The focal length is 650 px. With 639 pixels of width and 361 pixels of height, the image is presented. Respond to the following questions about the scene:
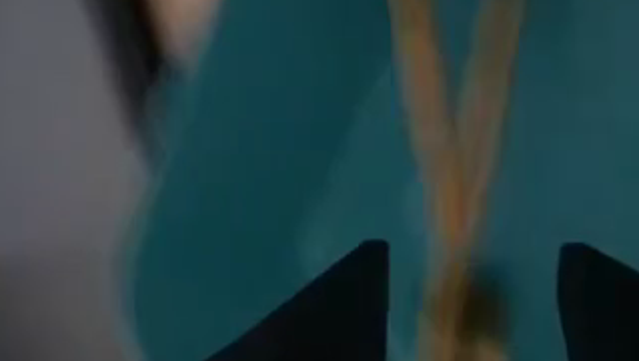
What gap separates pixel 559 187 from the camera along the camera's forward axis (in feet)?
0.64

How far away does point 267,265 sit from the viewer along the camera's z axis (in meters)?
0.24

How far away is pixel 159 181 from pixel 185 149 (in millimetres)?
12

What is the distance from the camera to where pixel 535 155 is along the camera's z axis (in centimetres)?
19.9

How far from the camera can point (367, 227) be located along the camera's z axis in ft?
0.80

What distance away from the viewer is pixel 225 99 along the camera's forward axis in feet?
0.65

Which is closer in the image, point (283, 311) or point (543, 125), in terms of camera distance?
point (283, 311)

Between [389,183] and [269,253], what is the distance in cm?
5.1

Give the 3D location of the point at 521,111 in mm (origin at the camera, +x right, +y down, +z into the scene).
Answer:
(65, -22, 200)

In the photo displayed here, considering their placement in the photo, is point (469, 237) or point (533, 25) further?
point (469, 237)

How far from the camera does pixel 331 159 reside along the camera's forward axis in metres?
0.24

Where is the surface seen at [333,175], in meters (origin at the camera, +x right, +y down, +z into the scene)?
(0.006, -0.002, 0.245)

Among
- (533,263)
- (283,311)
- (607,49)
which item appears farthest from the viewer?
(533,263)

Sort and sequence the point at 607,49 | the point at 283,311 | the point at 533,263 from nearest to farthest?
the point at 283,311, the point at 607,49, the point at 533,263

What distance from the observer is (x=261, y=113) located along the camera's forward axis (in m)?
0.21

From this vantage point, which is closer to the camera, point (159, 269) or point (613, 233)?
point (613, 233)

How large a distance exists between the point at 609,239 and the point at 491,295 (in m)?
0.05

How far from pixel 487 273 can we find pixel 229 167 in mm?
92

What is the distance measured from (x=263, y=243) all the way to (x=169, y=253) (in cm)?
3.7

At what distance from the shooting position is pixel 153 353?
214 millimetres

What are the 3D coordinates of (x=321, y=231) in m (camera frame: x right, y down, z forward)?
(0.002, 0.019, 0.252)

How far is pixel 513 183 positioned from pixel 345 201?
67mm

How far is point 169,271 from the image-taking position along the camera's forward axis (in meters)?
0.22
